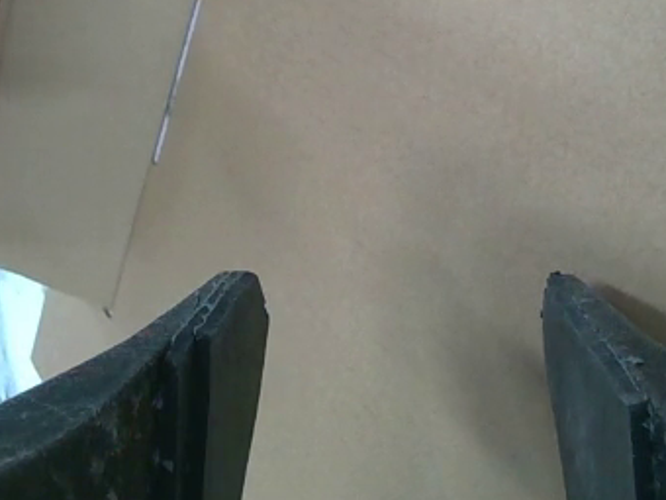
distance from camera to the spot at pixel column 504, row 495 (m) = 0.165
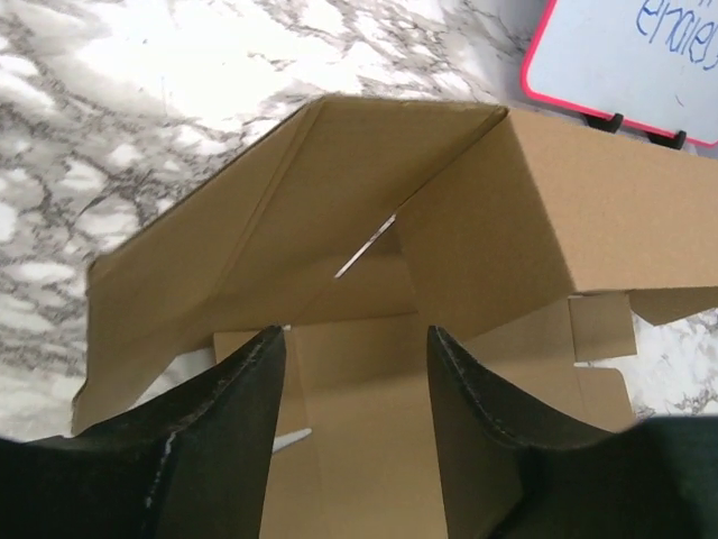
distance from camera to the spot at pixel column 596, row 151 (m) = 0.163
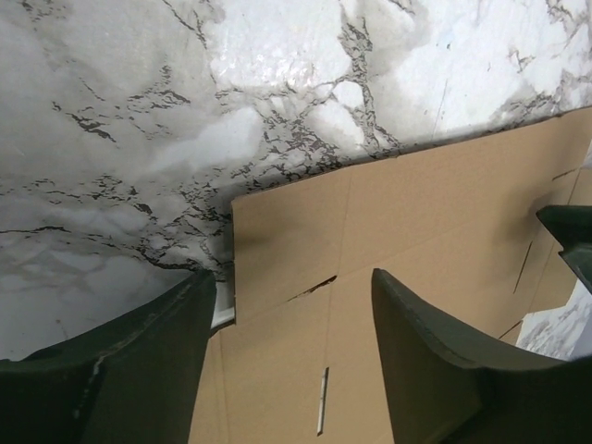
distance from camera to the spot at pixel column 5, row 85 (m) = 0.096
